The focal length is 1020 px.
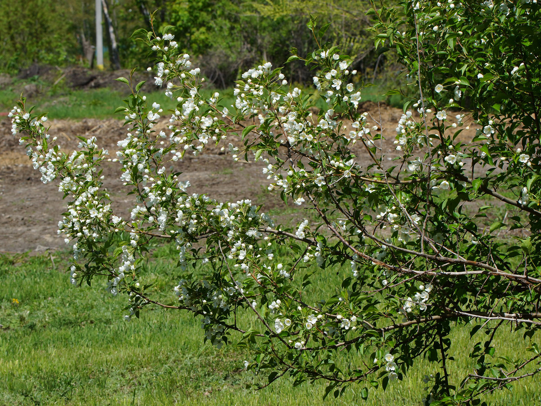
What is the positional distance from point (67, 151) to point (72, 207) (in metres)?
17.2

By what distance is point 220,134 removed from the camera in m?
4.95

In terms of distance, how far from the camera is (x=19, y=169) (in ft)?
69.4

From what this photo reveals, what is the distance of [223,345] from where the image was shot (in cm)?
863

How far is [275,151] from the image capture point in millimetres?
4664

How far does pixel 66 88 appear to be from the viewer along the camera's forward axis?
38.3 meters

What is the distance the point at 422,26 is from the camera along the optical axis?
4555 mm

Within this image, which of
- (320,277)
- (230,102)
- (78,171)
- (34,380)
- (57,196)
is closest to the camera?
(78,171)

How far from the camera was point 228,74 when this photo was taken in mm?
38562

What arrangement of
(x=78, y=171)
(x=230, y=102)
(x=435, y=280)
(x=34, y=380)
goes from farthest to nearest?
1. (x=230, y=102)
2. (x=34, y=380)
3. (x=78, y=171)
4. (x=435, y=280)

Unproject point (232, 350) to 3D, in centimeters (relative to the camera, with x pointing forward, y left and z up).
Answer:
(828, 31, -120)

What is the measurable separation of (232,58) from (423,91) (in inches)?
1302

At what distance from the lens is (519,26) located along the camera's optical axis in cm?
407

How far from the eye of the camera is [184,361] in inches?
311

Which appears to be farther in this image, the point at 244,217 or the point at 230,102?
the point at 230,102

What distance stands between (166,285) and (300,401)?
15.0 feet

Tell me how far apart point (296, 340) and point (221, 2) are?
1586 inches

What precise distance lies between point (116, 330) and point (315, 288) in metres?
2.07

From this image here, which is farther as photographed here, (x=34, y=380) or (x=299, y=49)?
(x=299, y=49)

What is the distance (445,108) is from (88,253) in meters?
2.01

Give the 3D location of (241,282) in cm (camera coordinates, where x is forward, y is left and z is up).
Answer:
(501, 14, -39)

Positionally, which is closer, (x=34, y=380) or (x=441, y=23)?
(x=441, y=23)

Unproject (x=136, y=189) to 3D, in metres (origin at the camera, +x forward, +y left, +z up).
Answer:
(5.30, 0.70, 0.07)
